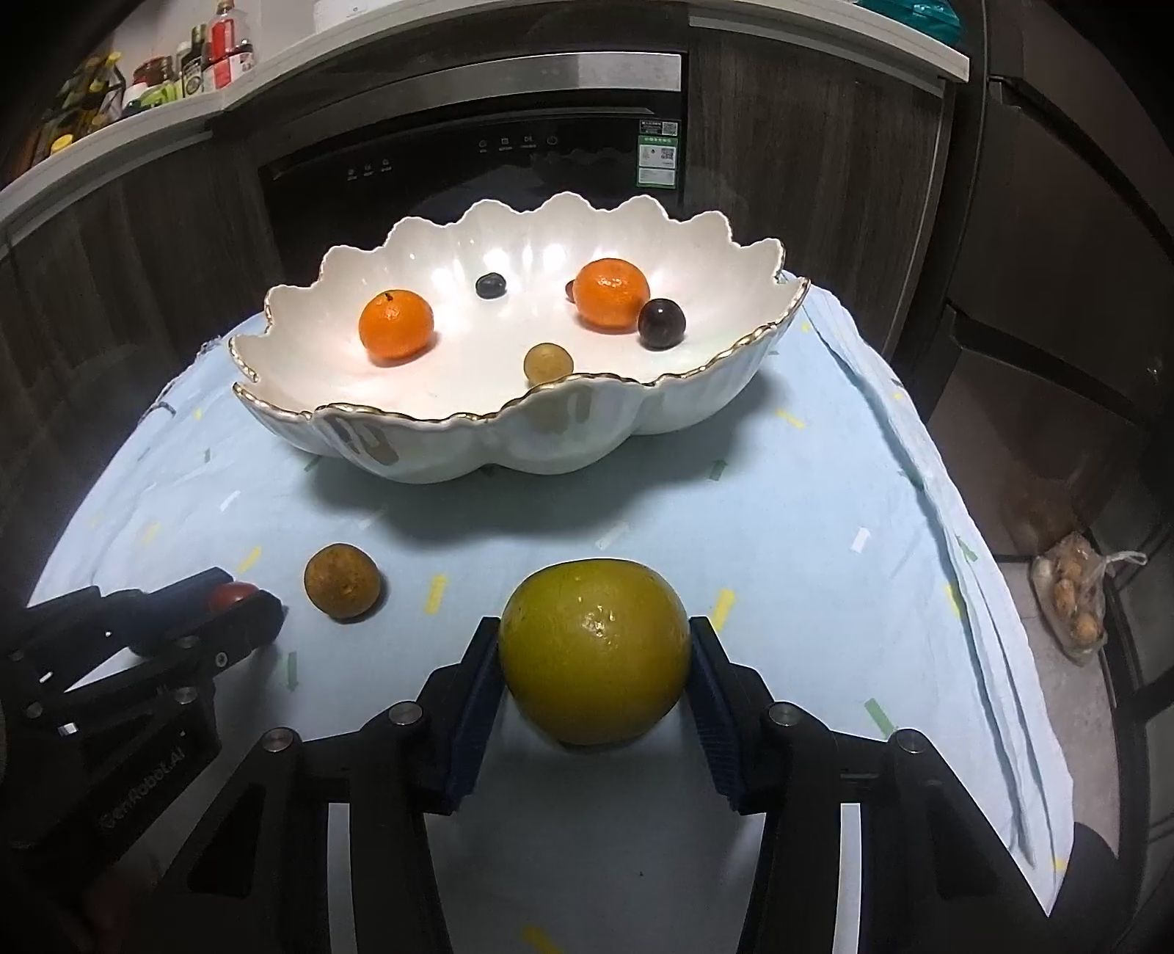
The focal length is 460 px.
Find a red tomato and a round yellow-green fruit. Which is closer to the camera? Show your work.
Red tomato: at (226, 594), depth ≈ 12.4 cm
Round yellow-green fruit: at (593, 641), depth ≈ 8.8 cm
Depths: 8.8 < 12.4
Closer to the camera: round yellow-green fruit
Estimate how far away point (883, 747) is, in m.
0.065
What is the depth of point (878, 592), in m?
0.136
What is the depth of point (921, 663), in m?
0.116
